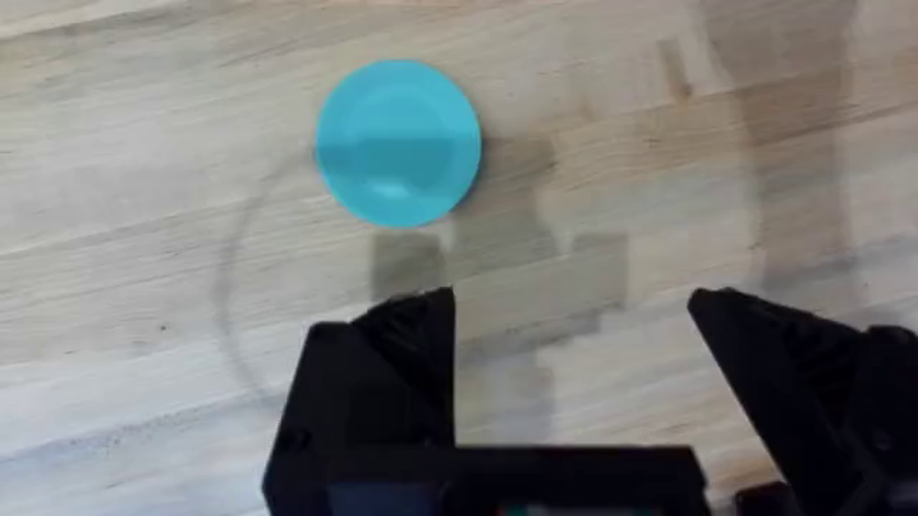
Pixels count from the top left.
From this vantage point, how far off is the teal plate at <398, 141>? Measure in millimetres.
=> Estimated at 371mm.
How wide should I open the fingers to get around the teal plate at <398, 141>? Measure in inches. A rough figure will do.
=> About 5in, judging by the image.
